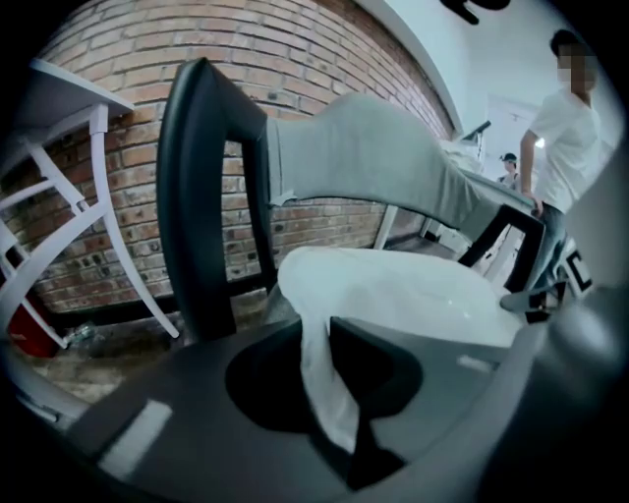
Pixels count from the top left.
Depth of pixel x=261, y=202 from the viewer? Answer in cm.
Estimated at 16.6cm.
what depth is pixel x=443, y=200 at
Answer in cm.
That's 29.8cm.
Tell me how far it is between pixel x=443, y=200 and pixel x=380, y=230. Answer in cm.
Straight line: 77.0cm.
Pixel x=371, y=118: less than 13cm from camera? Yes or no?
No.
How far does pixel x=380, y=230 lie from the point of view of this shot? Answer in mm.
Pixel x=380, y=230 sits about 1052mm away.
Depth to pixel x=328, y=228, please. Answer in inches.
Pixel x=328, y=228 sits about 30.4in away.
